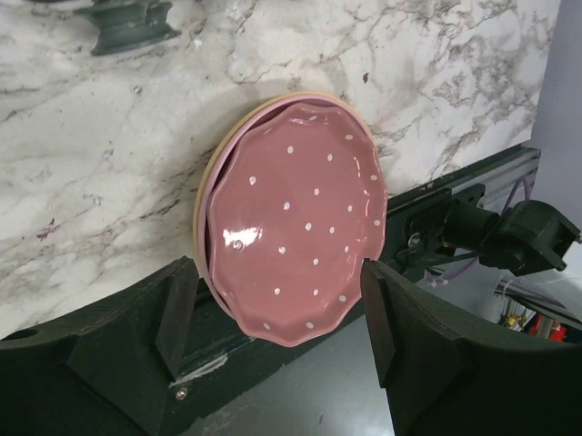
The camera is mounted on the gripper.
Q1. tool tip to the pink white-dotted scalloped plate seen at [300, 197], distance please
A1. around 153 mm

